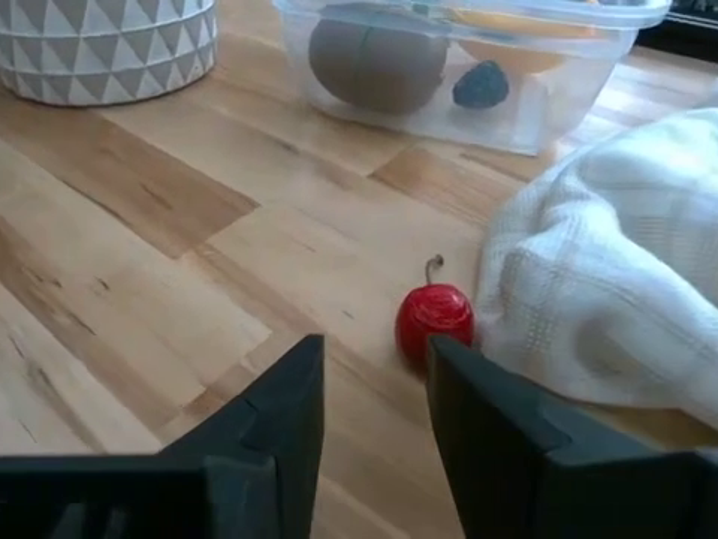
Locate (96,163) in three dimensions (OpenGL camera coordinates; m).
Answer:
(-0.116, 0.047, -0.208)

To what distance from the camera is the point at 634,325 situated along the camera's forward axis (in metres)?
0.11

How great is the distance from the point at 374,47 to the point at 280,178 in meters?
0.07

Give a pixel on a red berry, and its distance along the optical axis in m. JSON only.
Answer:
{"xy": [434, 318], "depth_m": 0.129}

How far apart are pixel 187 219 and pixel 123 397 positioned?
78 millimetres

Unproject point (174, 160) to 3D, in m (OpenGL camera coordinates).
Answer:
(-0.083, 0.049, -0.213)

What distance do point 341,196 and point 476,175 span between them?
6.3cm

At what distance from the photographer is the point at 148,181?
200 mm

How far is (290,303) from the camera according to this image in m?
0.15

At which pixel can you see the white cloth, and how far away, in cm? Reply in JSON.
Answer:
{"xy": [655, 270], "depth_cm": 11.6}

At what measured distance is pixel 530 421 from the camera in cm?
6.7

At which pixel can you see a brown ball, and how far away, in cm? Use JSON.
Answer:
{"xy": [379, 60], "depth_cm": 21.4}

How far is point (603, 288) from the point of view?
0.11 meters

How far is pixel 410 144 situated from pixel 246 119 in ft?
0.28

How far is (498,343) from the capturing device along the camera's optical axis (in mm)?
124

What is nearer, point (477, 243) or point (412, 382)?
point (412, 382)

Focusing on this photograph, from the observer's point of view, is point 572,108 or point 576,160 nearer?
point 576,160

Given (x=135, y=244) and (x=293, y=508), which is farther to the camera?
(x=135, y=244)

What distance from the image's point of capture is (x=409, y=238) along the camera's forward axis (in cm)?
18.2

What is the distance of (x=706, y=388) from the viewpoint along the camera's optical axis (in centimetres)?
11.0
